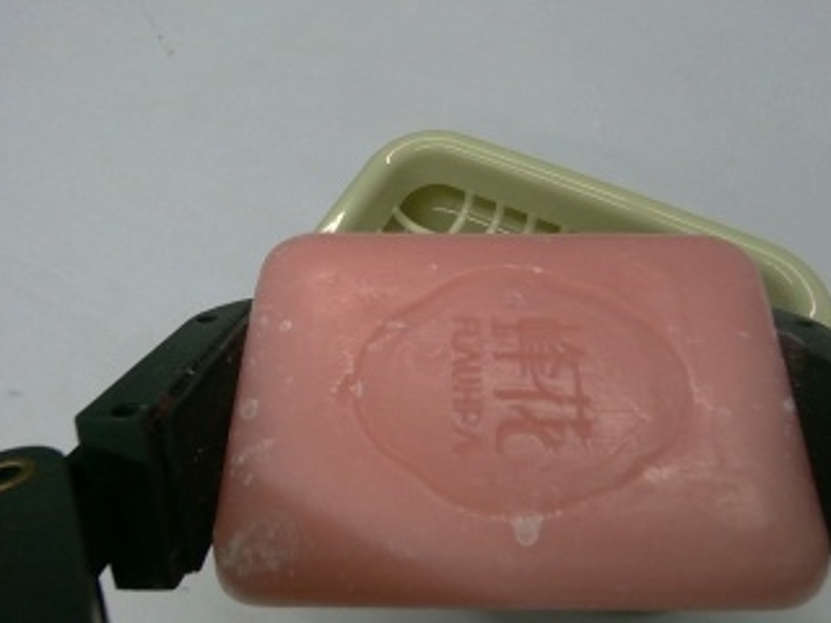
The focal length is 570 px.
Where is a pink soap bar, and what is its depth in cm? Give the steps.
Pixel: (515, 445)
Opposite edges: (232, 421), (795, 421)
Size in the image = 795 - 232 = 563 px
Physical size: about 7.2 cm
Distance = focal length * physical size / size in the image = 570 * 7.2 / 563 = 7.3 cm
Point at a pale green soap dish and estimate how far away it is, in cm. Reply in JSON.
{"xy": [442, 185], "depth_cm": 16.4}
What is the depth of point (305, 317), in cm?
7.7
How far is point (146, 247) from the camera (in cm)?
19.5
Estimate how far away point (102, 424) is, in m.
0.061
